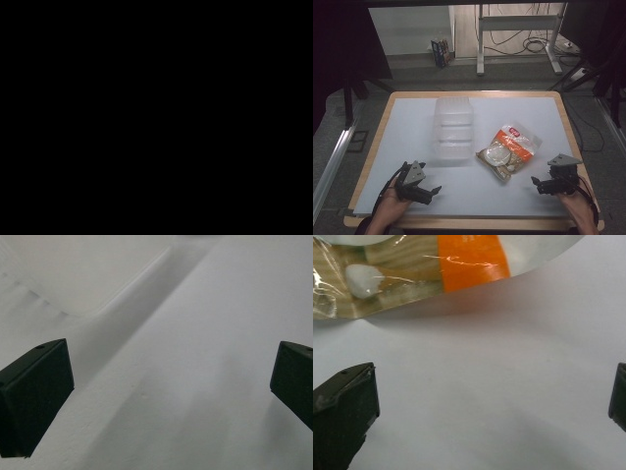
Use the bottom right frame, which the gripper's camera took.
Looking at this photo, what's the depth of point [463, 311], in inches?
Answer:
6.6 in
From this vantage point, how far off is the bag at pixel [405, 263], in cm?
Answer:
14.2 cm
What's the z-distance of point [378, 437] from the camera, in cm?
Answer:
12.5 cm
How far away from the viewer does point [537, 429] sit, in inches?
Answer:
5.3 in
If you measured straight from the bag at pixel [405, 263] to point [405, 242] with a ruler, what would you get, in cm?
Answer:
1.3 cm
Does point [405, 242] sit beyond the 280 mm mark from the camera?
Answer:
No
